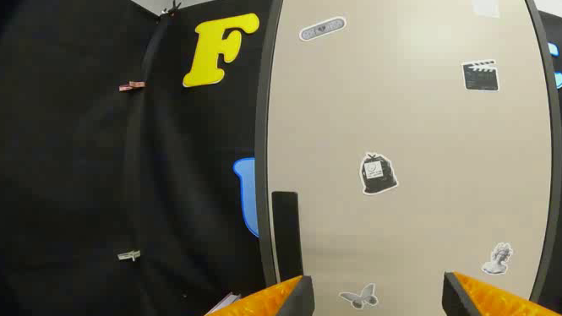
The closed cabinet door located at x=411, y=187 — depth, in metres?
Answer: 0.276 m
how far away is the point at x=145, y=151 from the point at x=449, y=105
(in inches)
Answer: 36.2 in
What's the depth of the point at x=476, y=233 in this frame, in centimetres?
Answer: 24.4 cm
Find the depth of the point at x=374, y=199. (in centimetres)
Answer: 29.2 cm
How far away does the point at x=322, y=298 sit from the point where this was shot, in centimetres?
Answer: 31.7 cm
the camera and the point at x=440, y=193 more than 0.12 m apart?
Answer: Yes
